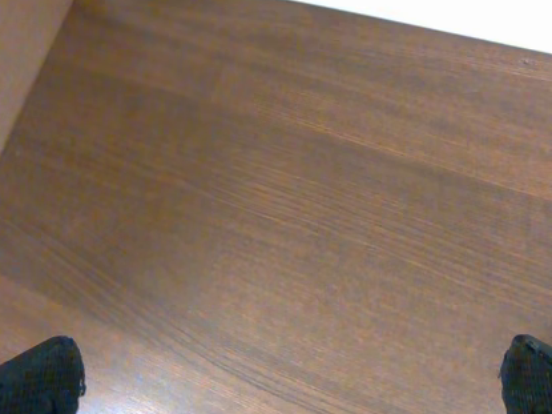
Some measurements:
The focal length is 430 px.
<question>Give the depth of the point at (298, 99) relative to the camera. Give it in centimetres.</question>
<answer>48.4 centimetres</answer>
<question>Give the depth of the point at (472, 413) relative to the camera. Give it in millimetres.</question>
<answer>379 millimetres</answer>
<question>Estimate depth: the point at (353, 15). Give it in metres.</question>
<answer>0.488 metres</answer>
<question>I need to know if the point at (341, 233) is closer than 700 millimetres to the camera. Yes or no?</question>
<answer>yes</answer>
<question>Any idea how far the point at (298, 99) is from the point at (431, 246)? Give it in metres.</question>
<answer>0.215 metres</answer>
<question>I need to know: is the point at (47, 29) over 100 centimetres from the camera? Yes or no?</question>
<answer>no</answer>
